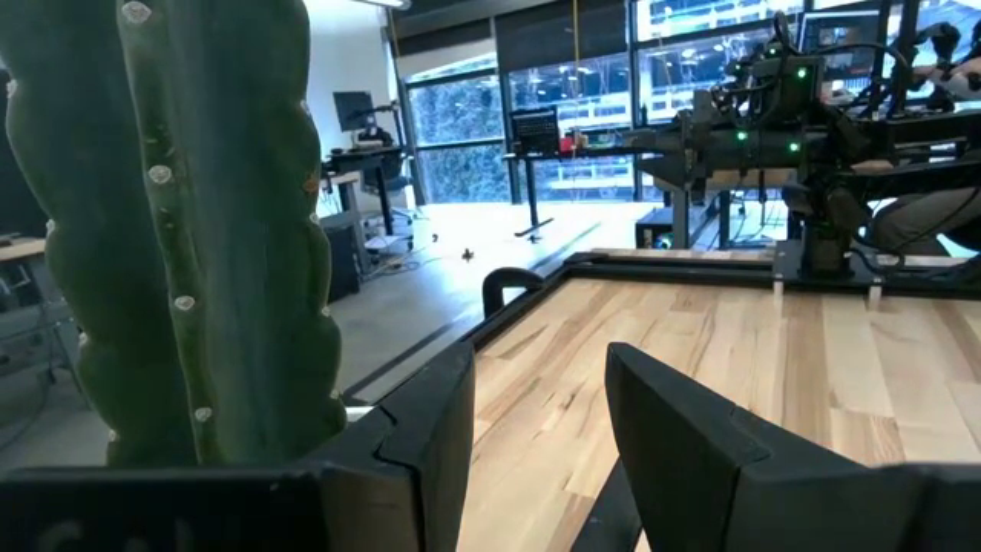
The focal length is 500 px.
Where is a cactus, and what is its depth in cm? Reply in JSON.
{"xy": [216, 51], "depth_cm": 11.4}
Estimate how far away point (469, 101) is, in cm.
526.8
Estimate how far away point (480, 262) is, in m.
4.078
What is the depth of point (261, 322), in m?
0.136
